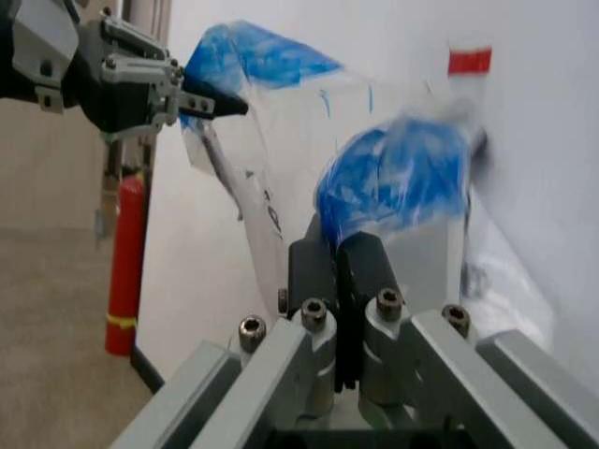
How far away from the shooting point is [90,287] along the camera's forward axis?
129.6 cm

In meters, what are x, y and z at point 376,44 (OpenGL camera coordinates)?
(0.127, 0.215, -0.481)

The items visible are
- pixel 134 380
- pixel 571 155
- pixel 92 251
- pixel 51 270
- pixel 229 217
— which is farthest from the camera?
pixel 92 251

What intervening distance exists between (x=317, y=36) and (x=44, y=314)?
1.147m

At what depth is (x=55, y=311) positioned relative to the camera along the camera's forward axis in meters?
1.073

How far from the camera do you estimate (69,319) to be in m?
1.059

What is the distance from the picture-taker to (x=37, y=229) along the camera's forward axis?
66.97 inches

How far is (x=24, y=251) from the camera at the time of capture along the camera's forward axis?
142.6 centimetres

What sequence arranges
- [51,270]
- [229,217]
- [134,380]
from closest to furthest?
[229,217]
[134,380]
[51,270]

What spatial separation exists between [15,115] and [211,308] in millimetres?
1699

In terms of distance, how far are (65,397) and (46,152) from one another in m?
1.419

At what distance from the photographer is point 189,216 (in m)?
0.774

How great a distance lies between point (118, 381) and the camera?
2.838 ft

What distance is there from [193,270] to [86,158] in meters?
1.546

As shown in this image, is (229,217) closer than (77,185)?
Yes

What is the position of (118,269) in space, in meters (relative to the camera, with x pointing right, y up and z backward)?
(-0.559, -0.106, -0.949)

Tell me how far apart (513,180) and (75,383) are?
1.037 m

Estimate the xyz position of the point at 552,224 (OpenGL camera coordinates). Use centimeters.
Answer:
(29.3, 0.0, -34.5)

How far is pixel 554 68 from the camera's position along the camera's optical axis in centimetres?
34.8

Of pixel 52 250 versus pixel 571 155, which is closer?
pixel 571 155

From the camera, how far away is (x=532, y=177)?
358mm

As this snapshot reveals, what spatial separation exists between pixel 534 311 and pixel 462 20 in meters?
0.292

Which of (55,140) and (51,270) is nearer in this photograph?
(51,270)
